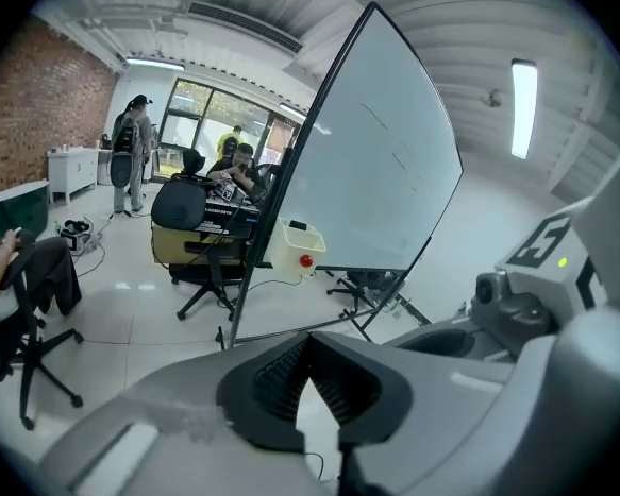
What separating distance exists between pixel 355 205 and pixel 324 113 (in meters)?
0.286

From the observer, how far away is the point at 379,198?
0.540 m

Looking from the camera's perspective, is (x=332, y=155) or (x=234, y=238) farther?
(x=234, y=238)

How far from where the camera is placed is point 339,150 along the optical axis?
0.384 meters

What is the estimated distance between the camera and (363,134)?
38.8 cm

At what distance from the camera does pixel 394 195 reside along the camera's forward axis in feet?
1.884

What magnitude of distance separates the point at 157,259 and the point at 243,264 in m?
0.517

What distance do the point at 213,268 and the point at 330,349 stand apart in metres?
0.892

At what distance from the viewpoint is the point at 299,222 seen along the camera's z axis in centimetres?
42.5

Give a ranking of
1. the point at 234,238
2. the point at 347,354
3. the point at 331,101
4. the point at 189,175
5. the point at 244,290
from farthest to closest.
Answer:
the point at 234,238 → the point at 189,175 → the point at 244,290 → the point at 331,101 → the point at 347,354

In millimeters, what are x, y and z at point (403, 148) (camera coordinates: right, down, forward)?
(340, -358, 481)

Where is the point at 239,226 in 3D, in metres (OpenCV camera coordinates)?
(-0.406, -0.124, 0.876)

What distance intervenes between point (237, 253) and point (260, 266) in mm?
636

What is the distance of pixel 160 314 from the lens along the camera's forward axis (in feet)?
2.551

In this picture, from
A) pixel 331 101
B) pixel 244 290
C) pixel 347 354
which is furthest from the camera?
pixel 244 290

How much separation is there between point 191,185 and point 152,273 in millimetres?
1010

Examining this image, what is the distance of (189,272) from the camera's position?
0.769 meters

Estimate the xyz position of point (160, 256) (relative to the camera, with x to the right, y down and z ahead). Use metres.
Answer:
(-0.771, 0.045, 0.637)

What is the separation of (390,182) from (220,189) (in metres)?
0.803

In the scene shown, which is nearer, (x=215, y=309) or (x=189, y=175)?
(x=189, y=175)

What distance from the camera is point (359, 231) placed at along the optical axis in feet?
1.875

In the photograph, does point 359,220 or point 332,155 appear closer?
point 332,155

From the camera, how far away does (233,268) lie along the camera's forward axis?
3.315 feet
